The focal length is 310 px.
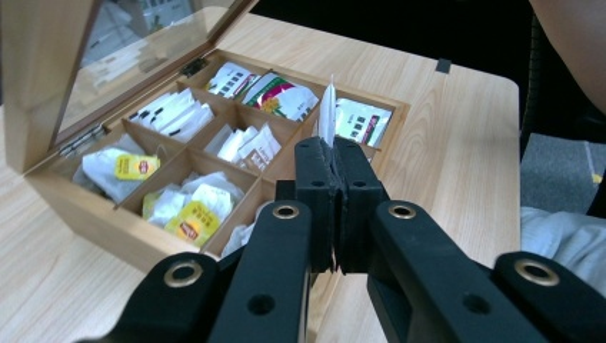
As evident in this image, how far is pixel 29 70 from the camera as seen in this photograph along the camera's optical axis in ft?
0.382

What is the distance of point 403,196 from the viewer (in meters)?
0.316

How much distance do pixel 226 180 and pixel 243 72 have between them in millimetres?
152

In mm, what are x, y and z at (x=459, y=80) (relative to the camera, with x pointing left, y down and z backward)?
(-250, -143, -488)

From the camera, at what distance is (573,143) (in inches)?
53.05

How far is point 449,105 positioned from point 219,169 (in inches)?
13.74

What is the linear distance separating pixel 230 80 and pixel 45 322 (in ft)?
0.821

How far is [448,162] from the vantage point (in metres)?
0.355

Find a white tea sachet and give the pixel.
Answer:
[326, 116]

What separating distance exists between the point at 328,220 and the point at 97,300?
23.5cm

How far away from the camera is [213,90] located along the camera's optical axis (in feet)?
1.021

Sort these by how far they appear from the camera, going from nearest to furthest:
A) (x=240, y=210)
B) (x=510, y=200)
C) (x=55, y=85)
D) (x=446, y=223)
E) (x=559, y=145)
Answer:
(x=55, y=85) → (x=240, y=210) → (x=446, y=223) → (x=510, y=200) → (x=559, y=145)

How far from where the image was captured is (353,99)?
31.0cm

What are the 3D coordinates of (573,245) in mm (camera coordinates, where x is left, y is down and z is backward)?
(-274, 75, -309)

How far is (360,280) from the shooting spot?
0.253m

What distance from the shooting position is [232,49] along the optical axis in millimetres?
519

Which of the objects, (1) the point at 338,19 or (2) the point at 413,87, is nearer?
(2) the point at 413,87

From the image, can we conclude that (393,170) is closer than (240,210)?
No
